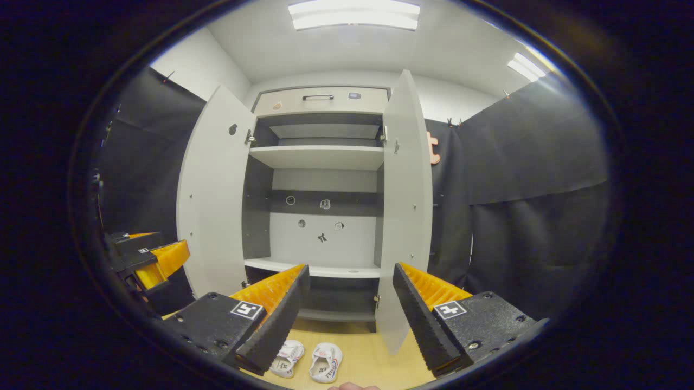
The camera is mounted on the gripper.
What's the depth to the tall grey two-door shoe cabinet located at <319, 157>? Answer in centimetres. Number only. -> 63.5
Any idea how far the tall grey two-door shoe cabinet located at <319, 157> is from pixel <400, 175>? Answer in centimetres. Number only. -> 36.1
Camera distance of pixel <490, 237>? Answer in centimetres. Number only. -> 79.5
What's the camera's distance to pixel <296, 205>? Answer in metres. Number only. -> 0.797
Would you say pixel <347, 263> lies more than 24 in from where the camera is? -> Yes.
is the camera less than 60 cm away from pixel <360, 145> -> No.
